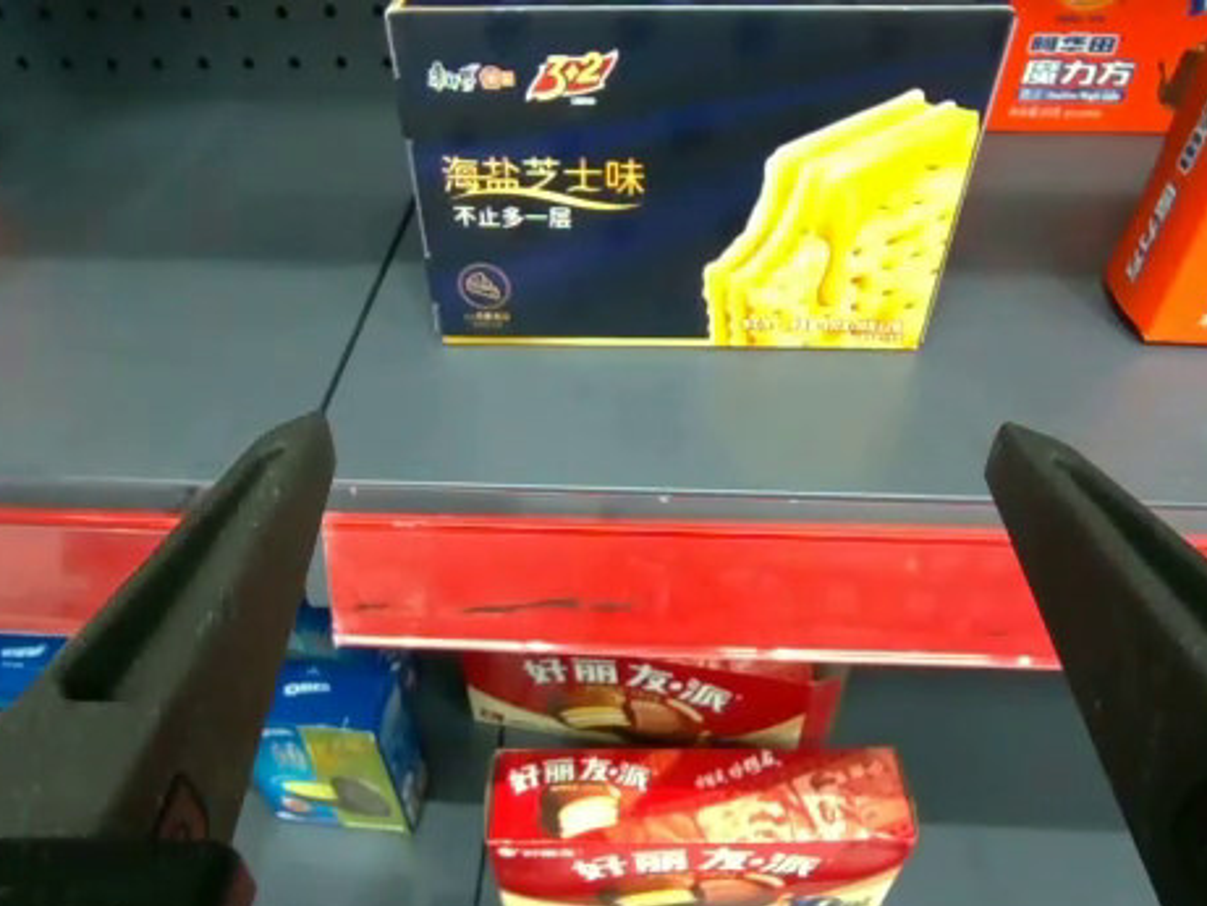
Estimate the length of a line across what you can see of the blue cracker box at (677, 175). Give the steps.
True size ≈ 16.6 cm
Edges: (412, 175), (970, 175)
Size in pixels = 970 − 412 = 558 px
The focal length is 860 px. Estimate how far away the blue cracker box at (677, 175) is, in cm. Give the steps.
Depth = focal length × true size ÷ size in pixels = 860 × 16.6 ÷ 558 = 25.6 cm
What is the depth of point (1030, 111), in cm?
43.5
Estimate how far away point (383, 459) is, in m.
0.261
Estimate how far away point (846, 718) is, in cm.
63.8
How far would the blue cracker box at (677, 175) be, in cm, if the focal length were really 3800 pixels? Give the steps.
Depth = focal length × true size ÷ size in pixels = 3800 × 16.6 ÷ 558 = 113.0 cm
